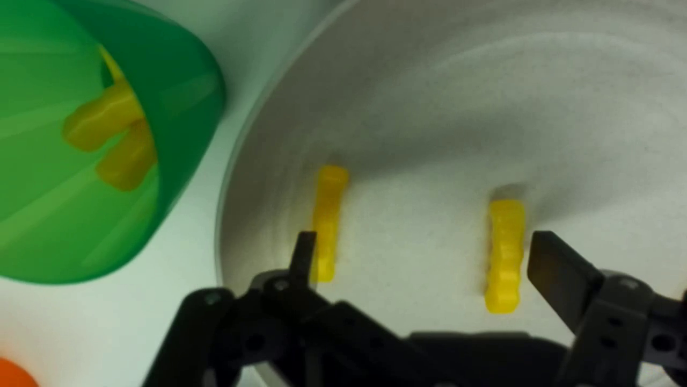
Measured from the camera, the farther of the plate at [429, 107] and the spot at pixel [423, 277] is the spot at pixel [423, 277].
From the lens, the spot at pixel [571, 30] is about 0.134 m away.
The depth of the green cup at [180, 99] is 0.104 m.
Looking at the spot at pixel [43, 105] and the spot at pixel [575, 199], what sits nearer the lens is the spot at pixel [43, 105].
